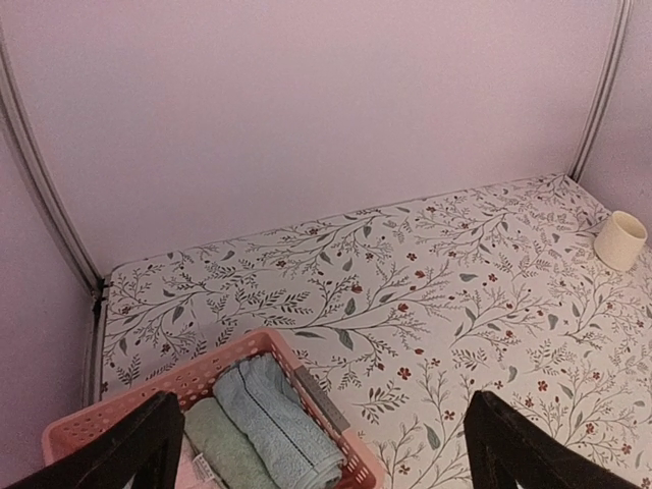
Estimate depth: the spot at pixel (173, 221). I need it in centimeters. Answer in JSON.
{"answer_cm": 53.4}
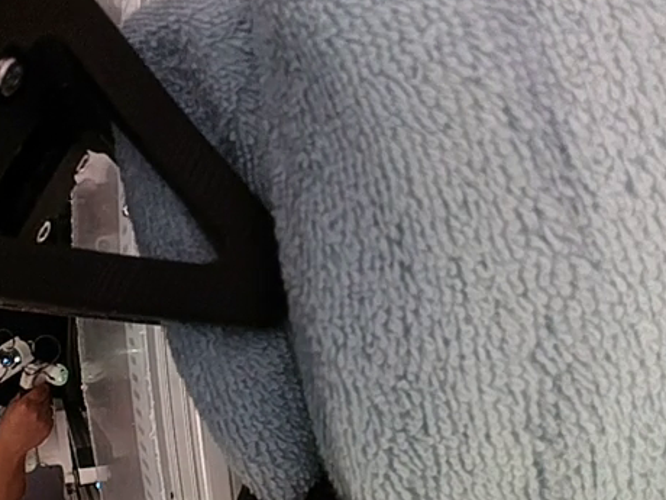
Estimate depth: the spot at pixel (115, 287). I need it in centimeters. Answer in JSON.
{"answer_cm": 7.1}
